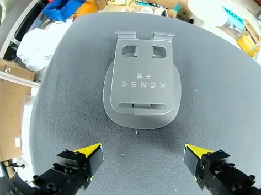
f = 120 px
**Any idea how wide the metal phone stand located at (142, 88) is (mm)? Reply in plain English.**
Something like 84 mm.

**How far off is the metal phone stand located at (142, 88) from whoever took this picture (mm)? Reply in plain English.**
That's 104 mm.

